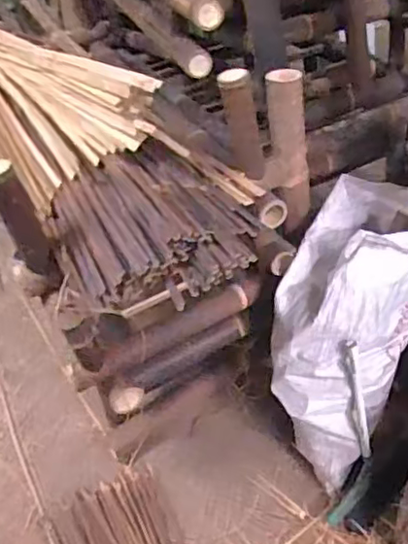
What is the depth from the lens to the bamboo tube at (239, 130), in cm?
141.3
